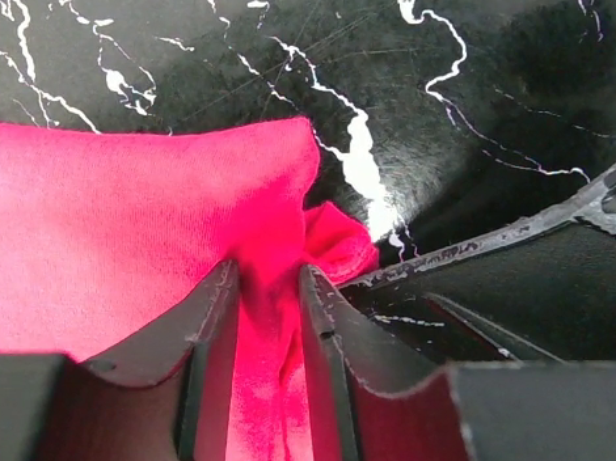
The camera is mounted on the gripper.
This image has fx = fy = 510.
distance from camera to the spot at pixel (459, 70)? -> 6 in
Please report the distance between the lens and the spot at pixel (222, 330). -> 4 in
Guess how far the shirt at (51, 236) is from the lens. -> 6 in
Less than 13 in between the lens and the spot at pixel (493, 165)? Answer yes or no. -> yes
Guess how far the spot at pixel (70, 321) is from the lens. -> 6 in
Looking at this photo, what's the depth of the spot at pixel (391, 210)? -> 7 in
